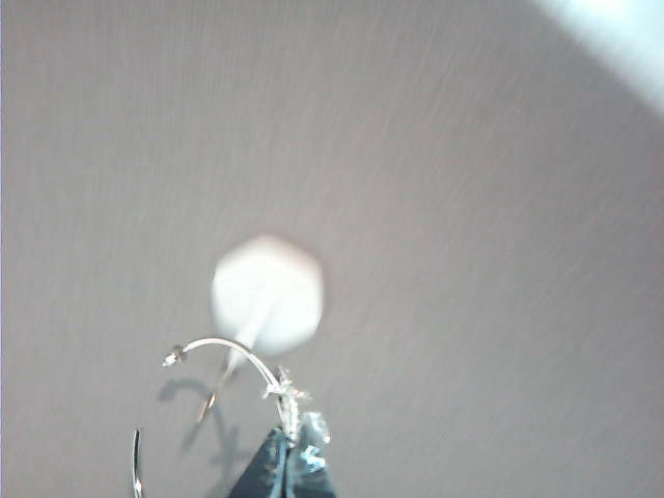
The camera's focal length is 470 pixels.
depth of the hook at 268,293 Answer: The distance between the lens and the hook at 268,293 is 13.2 centimetres.
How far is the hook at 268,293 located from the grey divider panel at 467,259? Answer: The distance of the hook at 268,293 from the grey divider panel at 467,259 is about 5.5 centimetres.
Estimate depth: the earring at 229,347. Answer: From where the picture was taken, the earring at 229,347 is about 14.2 centimetres away.
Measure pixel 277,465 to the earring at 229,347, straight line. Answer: Taking depth into account, pixel 277,465 and the earring at 229,347 are 6.6 centimetres apart.
